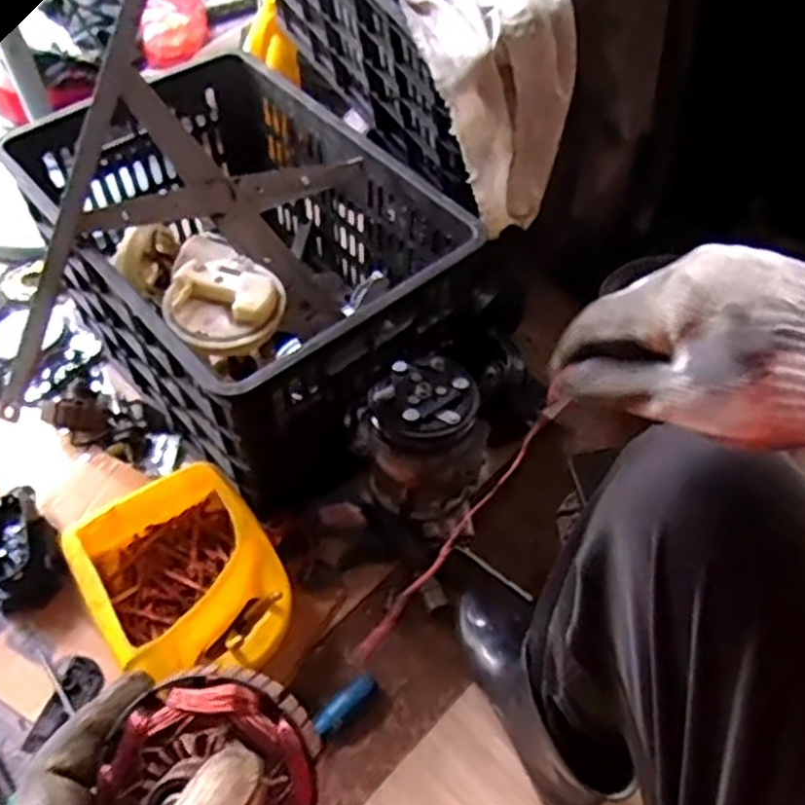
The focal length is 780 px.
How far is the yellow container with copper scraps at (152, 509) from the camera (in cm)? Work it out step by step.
Edges: (159, 478), (259, 669)
Real span ≈ 22.5 cm
Span in the image = √((259 - 159)² + (669 - 478)²) = 216 px
Depth = focal length · real span / span in the image = 780 · 22.5 / 216 = 81.2 cm
